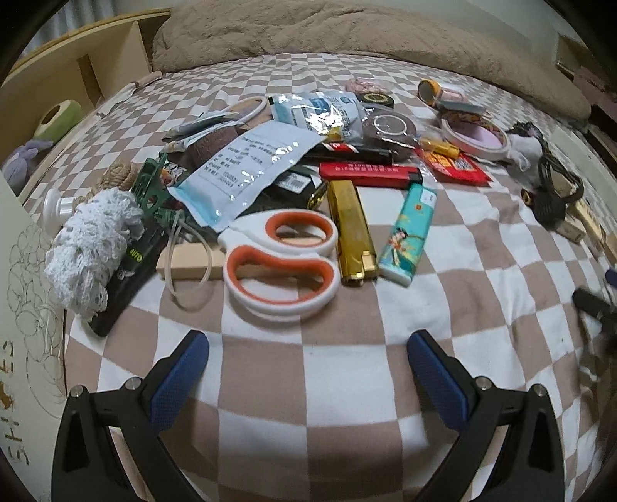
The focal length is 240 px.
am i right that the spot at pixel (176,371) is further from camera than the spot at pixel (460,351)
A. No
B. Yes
A. No
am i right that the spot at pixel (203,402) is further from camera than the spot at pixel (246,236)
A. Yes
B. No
B. No
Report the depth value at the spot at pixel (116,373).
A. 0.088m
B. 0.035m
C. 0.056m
A. 0.088m
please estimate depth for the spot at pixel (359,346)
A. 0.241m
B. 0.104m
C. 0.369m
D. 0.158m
B. 0.104m
